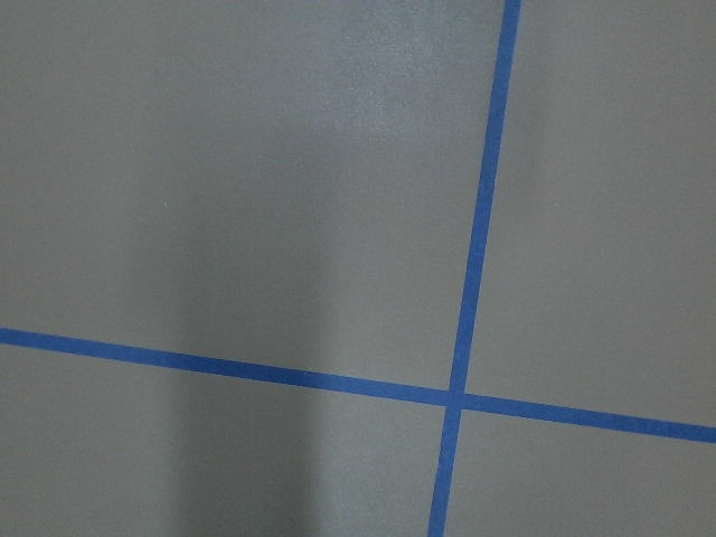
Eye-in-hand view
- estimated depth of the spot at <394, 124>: 323 millimeters
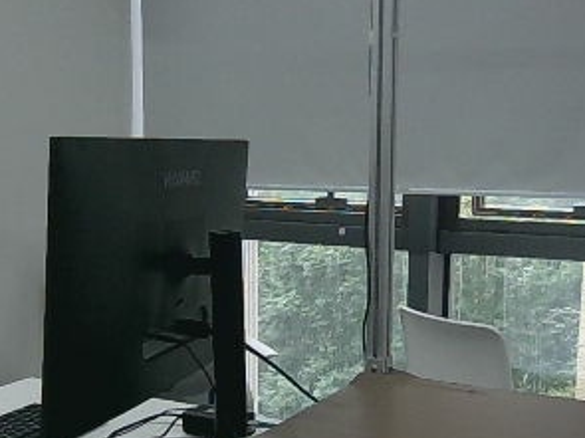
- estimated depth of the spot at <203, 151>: 1217 millimeters
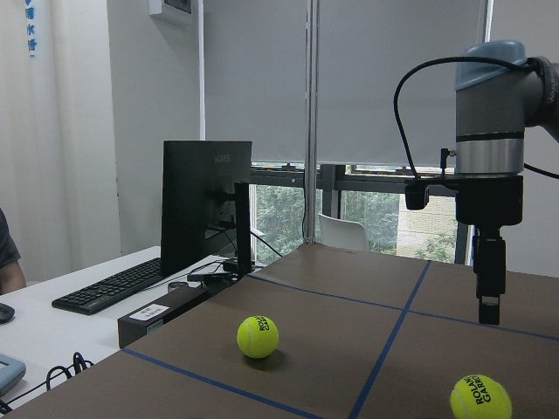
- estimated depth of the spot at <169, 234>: 962 millimeters
